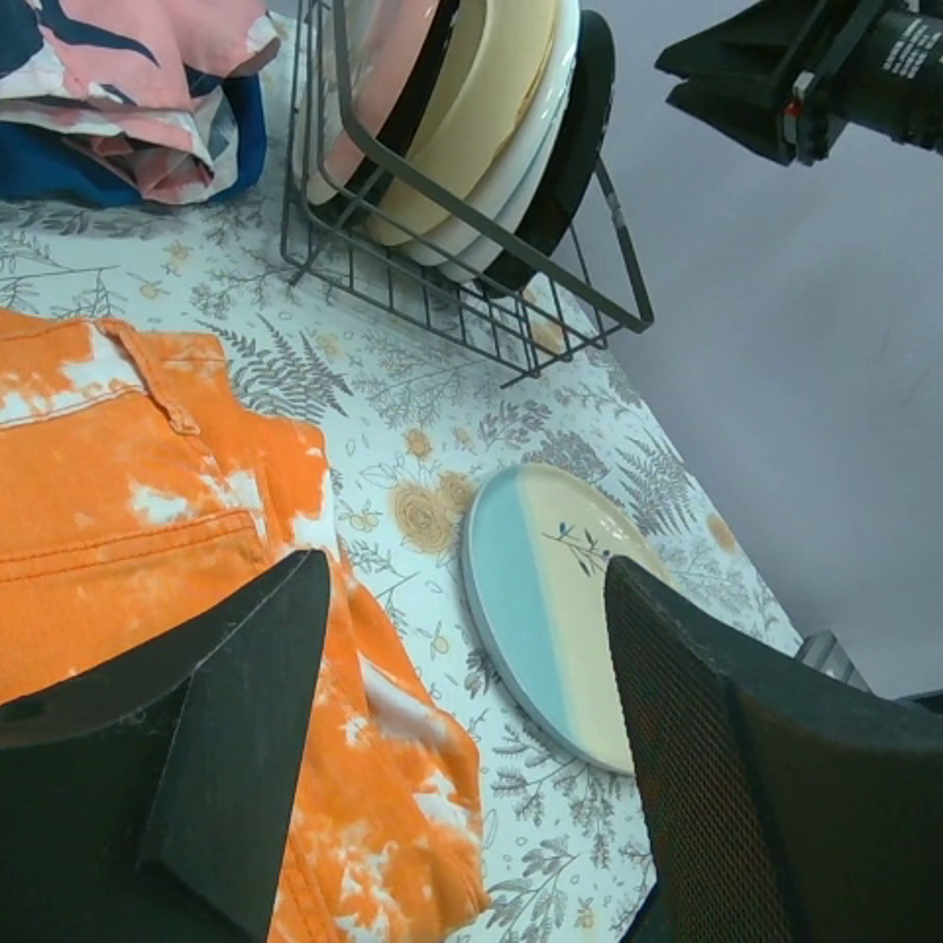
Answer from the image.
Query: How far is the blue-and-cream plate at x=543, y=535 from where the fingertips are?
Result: 352 millimeters
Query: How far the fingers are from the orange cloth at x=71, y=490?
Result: 181 millimeters
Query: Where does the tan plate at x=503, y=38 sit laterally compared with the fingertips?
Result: right: 20 millimeters
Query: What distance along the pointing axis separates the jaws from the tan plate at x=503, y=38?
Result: 396 millimeters
